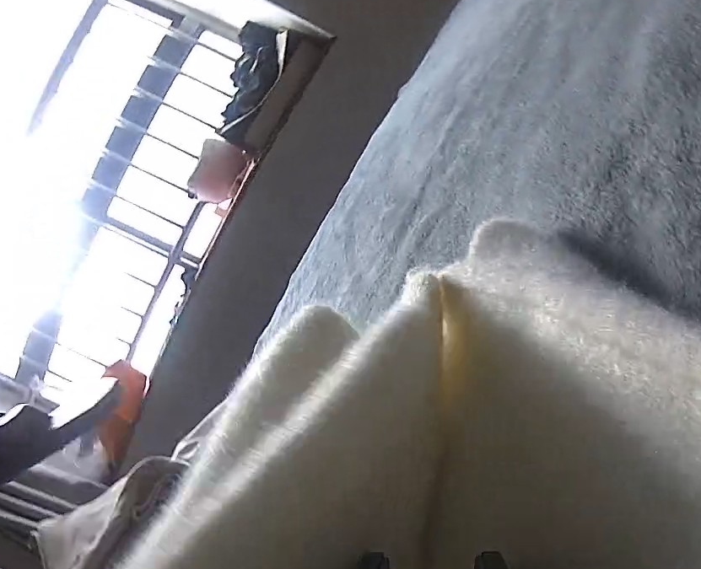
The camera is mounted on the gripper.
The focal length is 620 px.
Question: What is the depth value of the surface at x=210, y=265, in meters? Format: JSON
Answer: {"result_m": 1.70}

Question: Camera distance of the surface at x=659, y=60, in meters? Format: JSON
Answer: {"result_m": 0.27}

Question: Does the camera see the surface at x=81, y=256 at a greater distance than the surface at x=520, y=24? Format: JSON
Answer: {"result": true}

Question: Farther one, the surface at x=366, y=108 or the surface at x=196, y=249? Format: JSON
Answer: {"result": "surface at x=196, y=249"}

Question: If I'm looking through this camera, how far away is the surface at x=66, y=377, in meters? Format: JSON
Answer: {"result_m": 2.43}

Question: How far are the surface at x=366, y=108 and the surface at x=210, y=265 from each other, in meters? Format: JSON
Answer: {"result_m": 0.58}

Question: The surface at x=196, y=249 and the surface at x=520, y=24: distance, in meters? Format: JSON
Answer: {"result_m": 1.99}

